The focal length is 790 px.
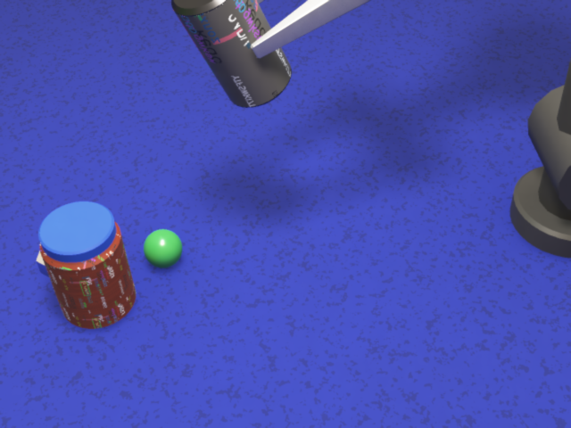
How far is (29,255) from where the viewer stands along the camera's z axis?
90.3cm

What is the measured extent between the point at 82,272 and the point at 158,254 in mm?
113

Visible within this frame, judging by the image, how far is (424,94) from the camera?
1.10m

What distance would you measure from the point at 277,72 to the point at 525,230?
35.4 cm

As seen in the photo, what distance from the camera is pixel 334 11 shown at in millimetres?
679

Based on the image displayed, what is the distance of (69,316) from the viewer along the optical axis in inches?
32.09

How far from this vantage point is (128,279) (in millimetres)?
816

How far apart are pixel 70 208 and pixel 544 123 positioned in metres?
0.50

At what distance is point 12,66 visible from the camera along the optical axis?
3.886 ft

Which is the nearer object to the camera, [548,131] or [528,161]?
[548,131]

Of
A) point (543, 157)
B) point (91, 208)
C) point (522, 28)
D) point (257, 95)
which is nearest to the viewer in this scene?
point (257, 95)

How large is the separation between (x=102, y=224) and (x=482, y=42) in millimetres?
689

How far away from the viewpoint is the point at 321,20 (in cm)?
68.2

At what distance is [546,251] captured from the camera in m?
0.87

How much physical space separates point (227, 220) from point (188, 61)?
34.7 centimetres

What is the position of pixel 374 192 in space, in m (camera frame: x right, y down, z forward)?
(0.108, -0.027, 0.960)

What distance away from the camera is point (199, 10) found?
64.8 cm

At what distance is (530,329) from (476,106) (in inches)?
14.89

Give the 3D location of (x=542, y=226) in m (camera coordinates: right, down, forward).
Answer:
(0.281, 0.013, 0.861)

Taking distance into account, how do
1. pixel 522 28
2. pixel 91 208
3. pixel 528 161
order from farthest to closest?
pixel 522 28
pixel 528 161
pixel 91 208

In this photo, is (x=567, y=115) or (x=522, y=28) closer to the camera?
(x=567, y=115)

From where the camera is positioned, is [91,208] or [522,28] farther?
[522,28]

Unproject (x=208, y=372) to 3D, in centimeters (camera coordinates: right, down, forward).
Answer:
(-7.6, 15.7, 78.1)
